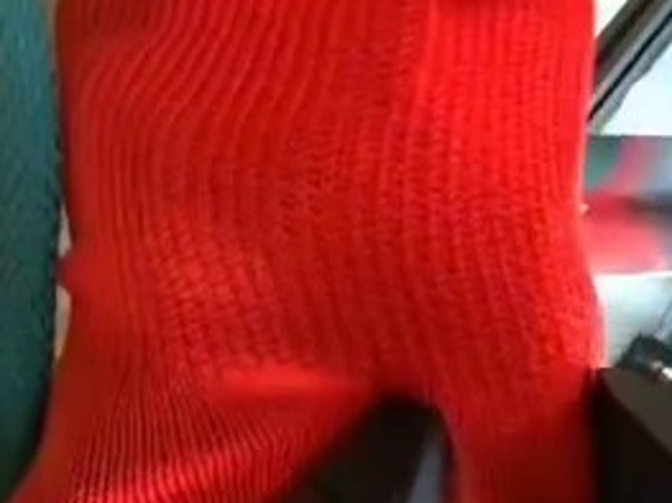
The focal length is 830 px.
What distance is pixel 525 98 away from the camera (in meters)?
0.096

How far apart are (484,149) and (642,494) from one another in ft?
0.134

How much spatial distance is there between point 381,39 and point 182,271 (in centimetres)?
3.5

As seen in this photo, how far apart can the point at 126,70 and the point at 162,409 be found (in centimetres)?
3.8

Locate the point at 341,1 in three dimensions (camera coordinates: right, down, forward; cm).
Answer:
(0.1, -2.9, 9.7)

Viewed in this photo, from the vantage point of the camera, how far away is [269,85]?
0.310 feet

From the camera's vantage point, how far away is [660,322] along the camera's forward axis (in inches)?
112.01

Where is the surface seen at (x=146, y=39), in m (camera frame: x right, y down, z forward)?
(-0.021, -0.024, 0.096)

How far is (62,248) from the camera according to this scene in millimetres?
103

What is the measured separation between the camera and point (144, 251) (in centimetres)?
9.7

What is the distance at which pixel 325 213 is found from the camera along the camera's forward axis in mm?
92

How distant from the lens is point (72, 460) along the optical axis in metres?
0.099

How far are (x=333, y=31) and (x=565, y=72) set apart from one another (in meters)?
0.029

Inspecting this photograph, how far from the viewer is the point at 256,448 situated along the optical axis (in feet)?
0.313

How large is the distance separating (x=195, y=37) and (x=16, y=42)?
0.019 meters

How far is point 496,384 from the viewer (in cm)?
9.3

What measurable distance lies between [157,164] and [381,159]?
25 millimetres

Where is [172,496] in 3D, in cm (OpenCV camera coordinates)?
(-1.8, 2.8, 9.6)
